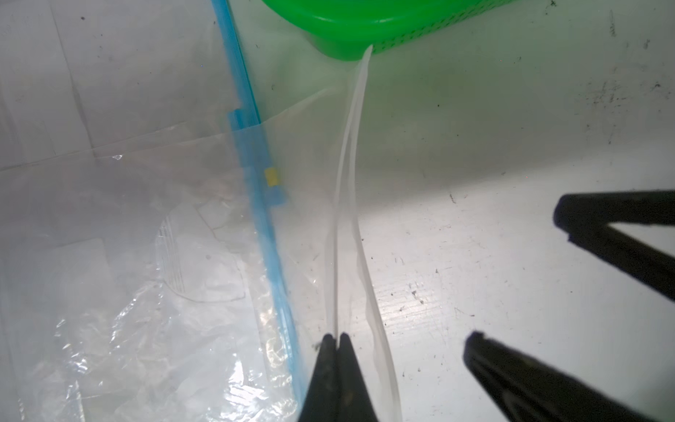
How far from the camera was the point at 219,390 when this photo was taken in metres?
0.206

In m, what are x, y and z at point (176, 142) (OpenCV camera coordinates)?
(-0.131, -0.052, 0.196)

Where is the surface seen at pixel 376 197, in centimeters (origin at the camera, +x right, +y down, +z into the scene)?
(3.2, -1.1, 20.4)

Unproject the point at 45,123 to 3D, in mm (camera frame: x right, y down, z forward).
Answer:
(-235, -65, 191)

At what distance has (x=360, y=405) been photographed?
2.56 inches

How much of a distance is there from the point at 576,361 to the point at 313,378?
0.873 feet

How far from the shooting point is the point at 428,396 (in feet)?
0.699

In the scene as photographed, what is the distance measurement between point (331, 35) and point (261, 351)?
0.709 ft

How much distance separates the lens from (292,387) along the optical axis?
208 millimetres

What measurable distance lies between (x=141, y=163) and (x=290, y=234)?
0.132m

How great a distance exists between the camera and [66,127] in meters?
0.192

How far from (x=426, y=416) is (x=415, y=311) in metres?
0.085

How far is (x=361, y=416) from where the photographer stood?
0.062 meters

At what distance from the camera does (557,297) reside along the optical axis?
0.213 meters

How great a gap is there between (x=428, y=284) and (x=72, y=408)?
1.017ft

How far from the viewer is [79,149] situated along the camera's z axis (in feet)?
0.633

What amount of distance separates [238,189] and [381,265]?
0.432ft

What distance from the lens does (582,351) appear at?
216 mm
